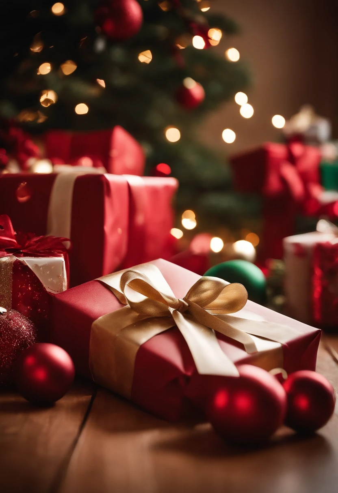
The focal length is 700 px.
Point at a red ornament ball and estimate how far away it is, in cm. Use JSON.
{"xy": [248, 406], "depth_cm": 55.5}
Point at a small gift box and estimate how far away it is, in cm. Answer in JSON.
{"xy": [172, 335], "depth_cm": 64.0}
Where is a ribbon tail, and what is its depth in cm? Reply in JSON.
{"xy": [261, 329], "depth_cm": 65.8}
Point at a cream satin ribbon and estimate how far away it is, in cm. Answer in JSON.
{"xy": [168, 314], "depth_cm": 66.4}
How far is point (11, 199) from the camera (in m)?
0.82
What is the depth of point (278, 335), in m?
0.65
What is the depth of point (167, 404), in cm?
61.1
